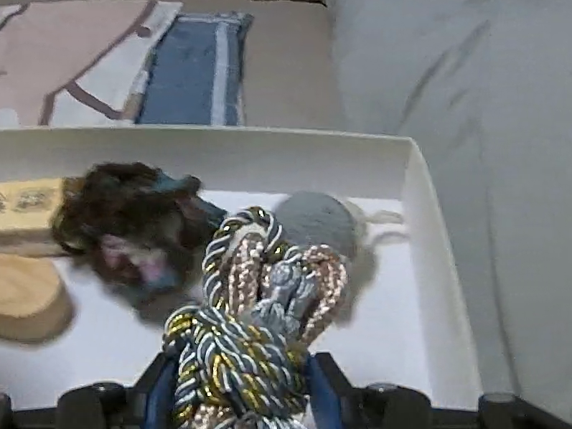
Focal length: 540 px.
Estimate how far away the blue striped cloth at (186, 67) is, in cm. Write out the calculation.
Physical size ≈ 8.9 cm
Edges: (150, 64), (242, 72)
Size in the image = sqrt((242 - 150)^2 + (72 - 64)^2) = 92 px
Depth = focal length * physical size / size in the image = 540 * 8.9 / 92 = 52.2 cm
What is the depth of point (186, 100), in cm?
46.0
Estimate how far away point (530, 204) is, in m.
0.240
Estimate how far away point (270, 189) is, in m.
0.363
